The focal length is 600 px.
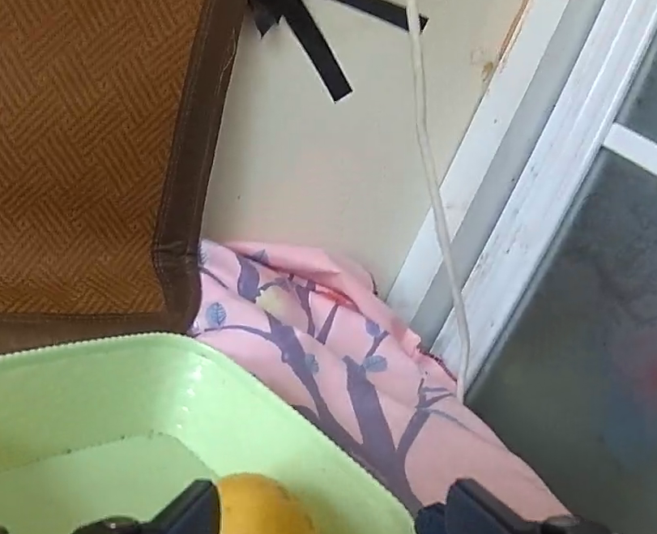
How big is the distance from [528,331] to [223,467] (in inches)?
13.33

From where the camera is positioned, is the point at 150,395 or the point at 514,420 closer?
the point at 150,395

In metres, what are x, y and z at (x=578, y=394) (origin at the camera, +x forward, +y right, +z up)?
(0.482, 0.216, -0.105)

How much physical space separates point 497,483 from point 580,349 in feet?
0.559

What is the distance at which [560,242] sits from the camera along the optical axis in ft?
1.661

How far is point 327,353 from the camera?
424mm

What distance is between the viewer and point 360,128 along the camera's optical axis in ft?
1.662

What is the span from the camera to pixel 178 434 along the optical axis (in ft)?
0.985

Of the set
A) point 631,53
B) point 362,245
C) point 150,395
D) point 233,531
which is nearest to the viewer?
point 233,531

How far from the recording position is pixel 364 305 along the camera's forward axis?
1.699 feet

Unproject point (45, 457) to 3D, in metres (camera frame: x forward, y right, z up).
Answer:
(0.254, -0.135, -0.086)

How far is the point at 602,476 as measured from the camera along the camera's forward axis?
456 millimetres

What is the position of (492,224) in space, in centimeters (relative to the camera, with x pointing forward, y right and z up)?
(57.4, 15.9, 4.4)

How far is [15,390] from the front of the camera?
237mm

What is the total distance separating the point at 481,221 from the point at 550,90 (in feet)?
0.478

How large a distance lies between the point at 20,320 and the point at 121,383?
0.348 ft

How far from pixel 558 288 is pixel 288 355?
0.830ft

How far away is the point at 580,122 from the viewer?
48.0cm

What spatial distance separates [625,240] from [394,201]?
21.8 centimetres

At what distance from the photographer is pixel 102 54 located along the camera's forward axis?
0.340 meters

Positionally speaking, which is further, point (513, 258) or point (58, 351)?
point (513, 258)

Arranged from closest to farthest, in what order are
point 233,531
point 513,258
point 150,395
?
point 233,531 → point 150,395 → point 513,258

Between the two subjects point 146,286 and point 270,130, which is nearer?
point 146,286
